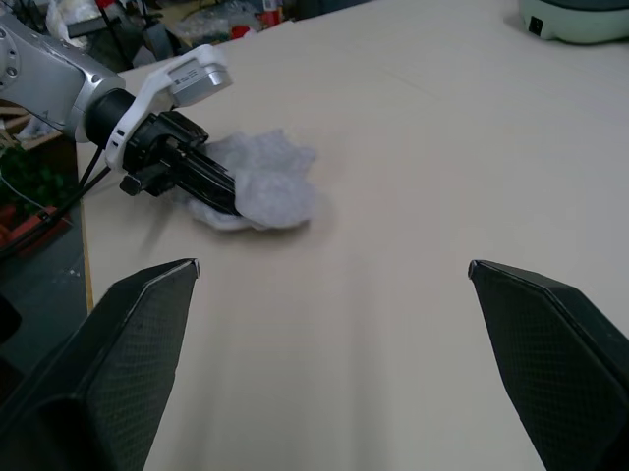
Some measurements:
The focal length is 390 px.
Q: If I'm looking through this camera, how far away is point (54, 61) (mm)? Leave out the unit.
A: 282
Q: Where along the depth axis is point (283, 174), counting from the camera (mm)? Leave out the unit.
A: 317
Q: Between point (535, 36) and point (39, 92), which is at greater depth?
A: point (535, 36)
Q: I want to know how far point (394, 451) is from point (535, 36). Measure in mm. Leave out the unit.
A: 535
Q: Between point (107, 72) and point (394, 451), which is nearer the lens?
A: point (394, 451)
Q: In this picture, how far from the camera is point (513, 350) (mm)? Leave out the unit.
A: 82
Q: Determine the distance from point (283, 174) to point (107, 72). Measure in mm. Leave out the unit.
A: 162
